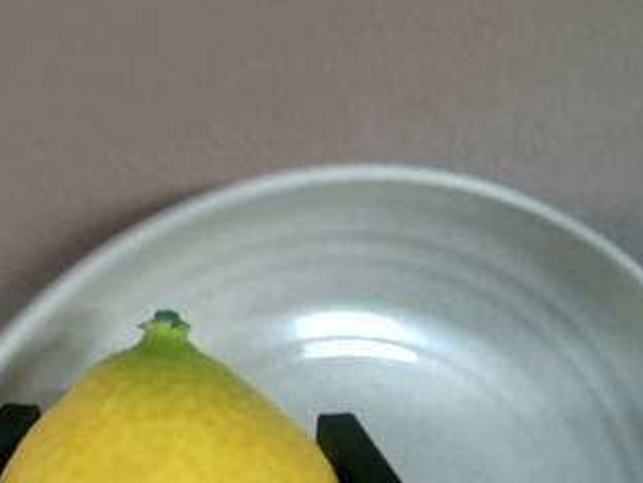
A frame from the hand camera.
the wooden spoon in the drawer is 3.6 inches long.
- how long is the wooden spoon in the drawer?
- the wooden spoon is 3.6 inches long.
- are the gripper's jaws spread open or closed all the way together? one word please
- open
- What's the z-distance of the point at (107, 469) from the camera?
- 11.4 centimeters
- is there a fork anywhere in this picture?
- no, there's no fork in view.
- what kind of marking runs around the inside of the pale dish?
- faint concentric rings
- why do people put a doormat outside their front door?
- so people can wipe the dirt off their shoes before coming in.
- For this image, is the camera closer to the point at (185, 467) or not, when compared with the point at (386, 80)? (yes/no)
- Yes
